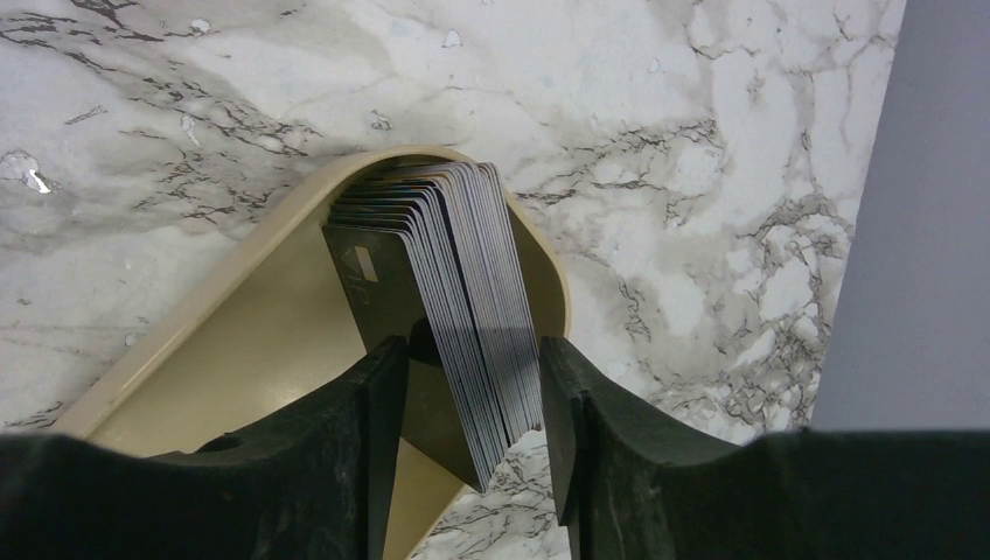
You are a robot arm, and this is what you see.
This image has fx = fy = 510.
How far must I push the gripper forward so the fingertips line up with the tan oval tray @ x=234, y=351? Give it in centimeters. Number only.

0.7

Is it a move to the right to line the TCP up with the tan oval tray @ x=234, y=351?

no

